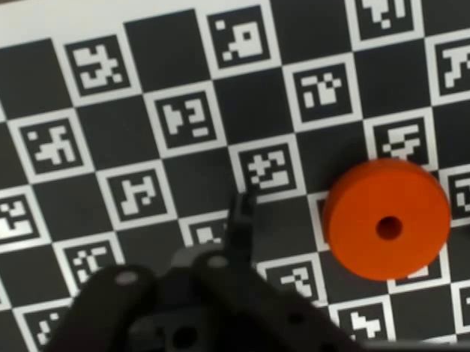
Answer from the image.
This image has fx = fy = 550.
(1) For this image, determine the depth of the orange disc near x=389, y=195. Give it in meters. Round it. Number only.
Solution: 0.16
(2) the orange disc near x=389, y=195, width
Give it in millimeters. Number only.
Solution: 36
